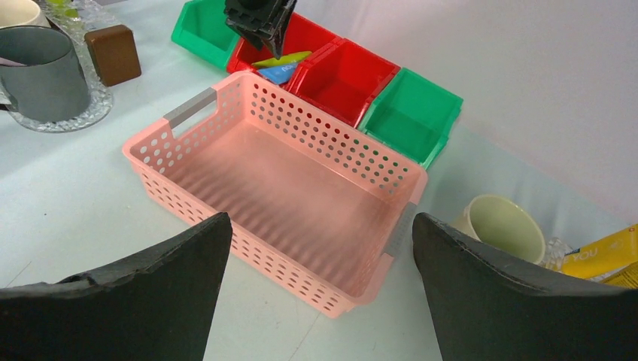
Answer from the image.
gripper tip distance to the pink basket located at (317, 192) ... 30 cm
